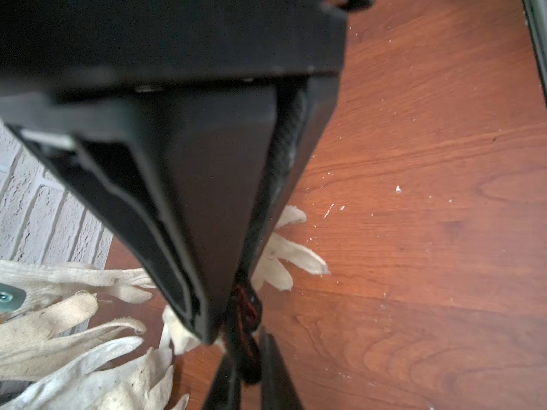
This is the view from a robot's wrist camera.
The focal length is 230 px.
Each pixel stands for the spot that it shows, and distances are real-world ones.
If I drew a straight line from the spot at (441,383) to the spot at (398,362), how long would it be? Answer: Somewhere around 30 millimeters.
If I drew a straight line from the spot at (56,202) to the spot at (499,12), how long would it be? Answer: Somewhere around 755 millimeters.
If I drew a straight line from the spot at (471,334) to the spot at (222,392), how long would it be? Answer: Somewhere around 217 millimeters.
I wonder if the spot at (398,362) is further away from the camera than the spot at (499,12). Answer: nope
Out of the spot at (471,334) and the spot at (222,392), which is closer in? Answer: The spot at (222,392) is closest.
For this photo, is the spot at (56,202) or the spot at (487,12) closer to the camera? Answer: Should be the spot at (487,12).
